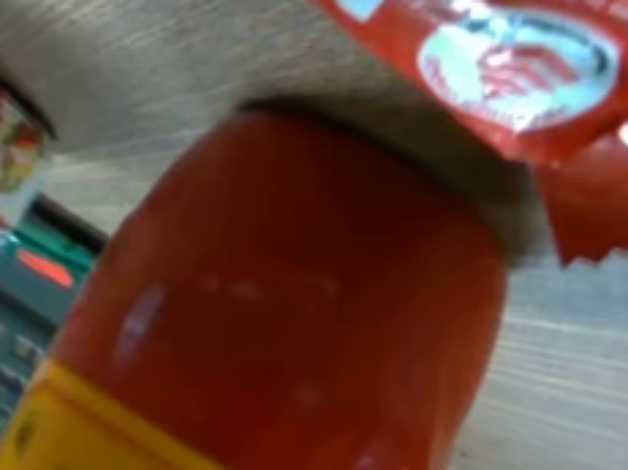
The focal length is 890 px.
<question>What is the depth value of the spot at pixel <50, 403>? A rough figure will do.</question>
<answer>12 centimetres</answer>
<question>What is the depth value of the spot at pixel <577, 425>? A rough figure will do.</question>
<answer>21 centimetres</answer>
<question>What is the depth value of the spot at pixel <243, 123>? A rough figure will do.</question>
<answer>13 centimetres</answer>
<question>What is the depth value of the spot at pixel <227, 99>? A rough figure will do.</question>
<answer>14 centimetres</answer>
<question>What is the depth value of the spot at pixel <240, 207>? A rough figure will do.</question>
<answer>12 centimetres</answer>
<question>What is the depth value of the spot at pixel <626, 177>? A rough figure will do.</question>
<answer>8 centimetres</answer>
